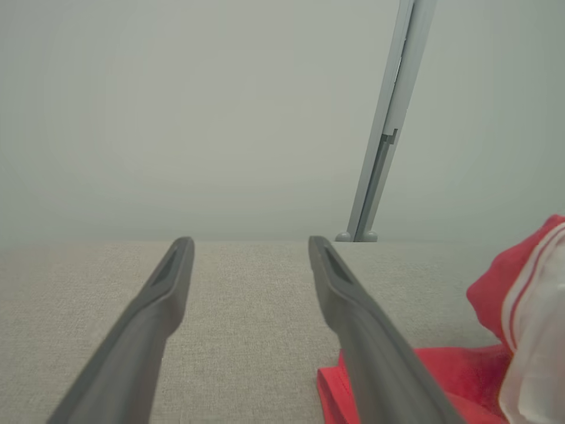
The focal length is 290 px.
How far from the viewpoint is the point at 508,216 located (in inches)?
32.97

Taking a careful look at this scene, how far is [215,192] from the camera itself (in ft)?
2.117

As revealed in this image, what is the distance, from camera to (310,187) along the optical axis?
2.266ft

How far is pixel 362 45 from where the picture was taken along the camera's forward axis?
1.932 ft

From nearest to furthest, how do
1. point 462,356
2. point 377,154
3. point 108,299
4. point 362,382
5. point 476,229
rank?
point 362,382 < point 462,356 < point 108,299 < point 377,154 < point 476,229

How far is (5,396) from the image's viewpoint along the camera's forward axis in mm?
167

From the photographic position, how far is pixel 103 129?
0.544 m

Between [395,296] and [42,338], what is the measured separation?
33.8cm

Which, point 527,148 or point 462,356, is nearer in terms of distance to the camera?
point 462,356

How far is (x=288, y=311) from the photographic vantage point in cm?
27.6

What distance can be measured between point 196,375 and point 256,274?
14.3 centimetres

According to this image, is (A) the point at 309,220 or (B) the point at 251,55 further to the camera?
(A) the point at 309,220

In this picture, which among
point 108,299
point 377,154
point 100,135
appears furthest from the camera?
point 377,154

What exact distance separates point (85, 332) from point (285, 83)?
0.539 meters

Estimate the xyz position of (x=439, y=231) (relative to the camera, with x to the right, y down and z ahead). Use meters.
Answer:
(0.430, 0.053, 0.821)

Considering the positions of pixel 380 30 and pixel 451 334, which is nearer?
pixel 451 334

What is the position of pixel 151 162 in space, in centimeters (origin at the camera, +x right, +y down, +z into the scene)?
(-27.5, -10.5, 58.8)

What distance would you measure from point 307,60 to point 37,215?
2.159 ft

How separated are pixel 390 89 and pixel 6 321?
2.381 feet

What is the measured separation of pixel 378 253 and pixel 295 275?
5.94 inches

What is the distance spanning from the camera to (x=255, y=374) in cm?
20.8

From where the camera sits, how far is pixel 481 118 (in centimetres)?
70.0

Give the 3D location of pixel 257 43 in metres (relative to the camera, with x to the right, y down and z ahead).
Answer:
(-0.047, -0.315, 0.547)
